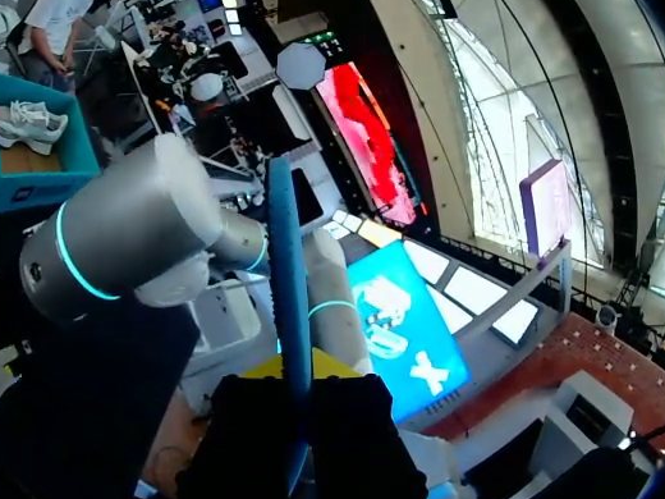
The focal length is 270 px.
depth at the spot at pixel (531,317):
89.7in
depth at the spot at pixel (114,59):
53.4in
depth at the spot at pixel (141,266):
6.2in
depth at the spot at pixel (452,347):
58.4in
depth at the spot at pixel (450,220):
246.9in
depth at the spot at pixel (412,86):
196.1in
